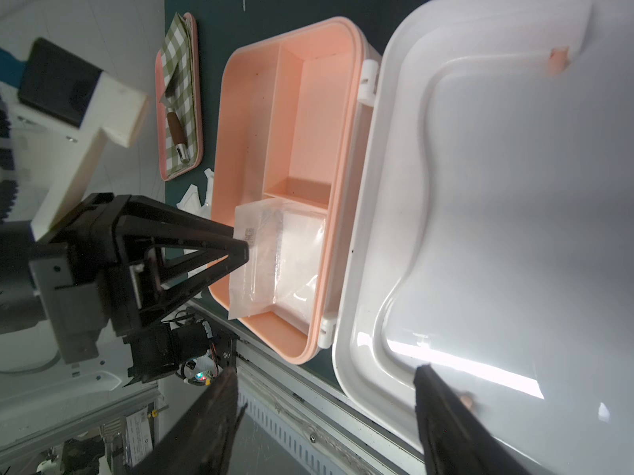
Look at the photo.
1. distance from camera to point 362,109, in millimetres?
166 millimetres.
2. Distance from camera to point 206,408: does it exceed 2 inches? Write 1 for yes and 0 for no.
1
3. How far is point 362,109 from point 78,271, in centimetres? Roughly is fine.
19 centimetres.
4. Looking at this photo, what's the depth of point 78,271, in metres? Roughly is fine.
0.15 metres.
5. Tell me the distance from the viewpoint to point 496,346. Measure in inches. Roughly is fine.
6 inches.
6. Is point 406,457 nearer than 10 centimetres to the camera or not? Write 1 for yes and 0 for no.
0
